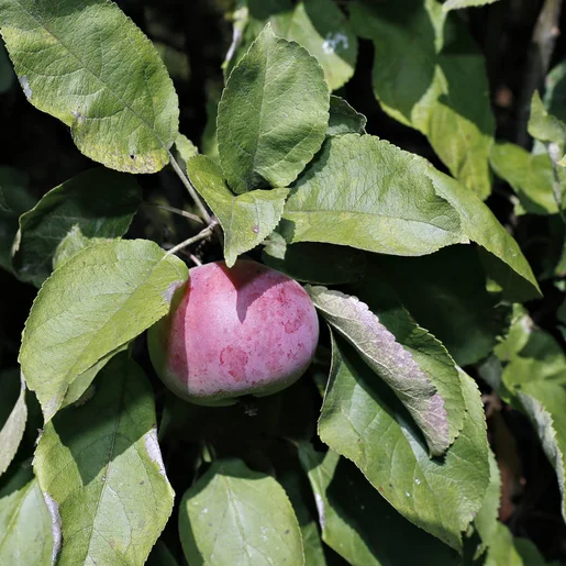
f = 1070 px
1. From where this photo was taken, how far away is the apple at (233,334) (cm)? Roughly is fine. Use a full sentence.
The apple at (233,334) appears at a camera distance of 41 cm.
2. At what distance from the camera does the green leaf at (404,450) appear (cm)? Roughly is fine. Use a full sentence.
The green leaf at (404,450) sits 45 cm from the camera.
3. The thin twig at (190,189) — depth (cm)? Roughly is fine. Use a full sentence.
The distance between the lens and the thin twig at (190,189) is 45 cm.
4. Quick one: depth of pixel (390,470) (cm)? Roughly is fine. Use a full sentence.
In camera coordinates, pixel (390,470) has a depth of 44 cm.
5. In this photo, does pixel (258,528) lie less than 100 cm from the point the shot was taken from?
yep
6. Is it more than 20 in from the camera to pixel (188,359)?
nope
